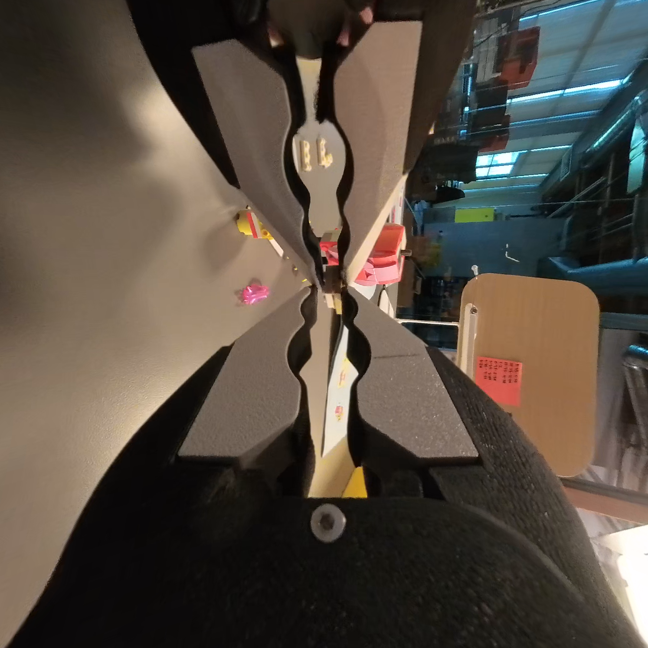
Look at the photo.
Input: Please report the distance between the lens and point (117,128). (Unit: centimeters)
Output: About 11.9 centimeters.
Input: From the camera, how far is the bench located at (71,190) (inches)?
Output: Close to 4.2 inches.
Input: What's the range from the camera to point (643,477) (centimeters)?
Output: About 262.5 centimeters.
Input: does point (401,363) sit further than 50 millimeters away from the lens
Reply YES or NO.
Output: YES
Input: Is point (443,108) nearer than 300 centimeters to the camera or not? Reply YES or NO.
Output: NO
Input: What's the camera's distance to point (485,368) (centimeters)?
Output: I'd estimate 53.7 centimeters.
